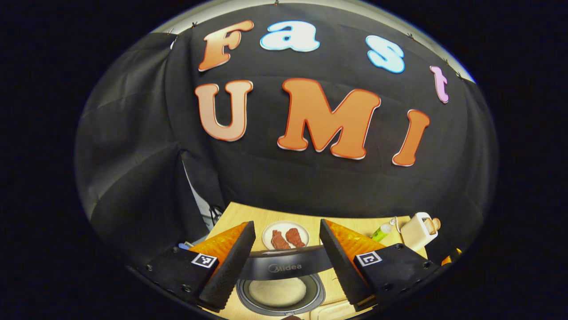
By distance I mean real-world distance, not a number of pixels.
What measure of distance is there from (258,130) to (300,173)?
272 mm

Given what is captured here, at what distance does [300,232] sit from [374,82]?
30.77 inches

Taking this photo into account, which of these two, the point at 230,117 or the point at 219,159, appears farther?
the point at 219,159

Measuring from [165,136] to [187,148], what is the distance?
0.568 feet

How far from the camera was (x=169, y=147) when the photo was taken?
2.112 feet

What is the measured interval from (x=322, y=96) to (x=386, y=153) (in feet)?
1.21

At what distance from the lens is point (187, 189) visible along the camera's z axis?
878mm

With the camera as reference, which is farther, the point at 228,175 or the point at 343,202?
the point at 228,175

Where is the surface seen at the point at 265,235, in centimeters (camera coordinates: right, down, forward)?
(-8.0, 37.3, 54.4)

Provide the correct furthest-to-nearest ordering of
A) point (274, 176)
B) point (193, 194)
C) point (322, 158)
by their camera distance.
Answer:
1. point (193, 194)
2. point (274, 176)
3. point (322, 158)

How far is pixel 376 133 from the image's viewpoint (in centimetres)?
45.2

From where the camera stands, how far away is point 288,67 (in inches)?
16.34

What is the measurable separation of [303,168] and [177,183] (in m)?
0.83

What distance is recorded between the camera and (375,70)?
1.134ft

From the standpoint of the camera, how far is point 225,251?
3.15 inches

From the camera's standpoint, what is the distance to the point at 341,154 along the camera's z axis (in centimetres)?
52.0

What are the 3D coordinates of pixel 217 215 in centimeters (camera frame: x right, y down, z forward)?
(-52.3, 49.0, 97.2)

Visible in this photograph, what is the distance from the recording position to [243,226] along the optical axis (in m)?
0.13

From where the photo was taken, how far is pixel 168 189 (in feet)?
2.19

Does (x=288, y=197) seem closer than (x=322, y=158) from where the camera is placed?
No

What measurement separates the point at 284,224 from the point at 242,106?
62.9cm

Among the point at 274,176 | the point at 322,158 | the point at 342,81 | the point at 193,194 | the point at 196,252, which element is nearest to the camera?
the point at 196,252

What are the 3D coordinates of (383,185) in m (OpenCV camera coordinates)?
(0.474, 0.131, 0.541)
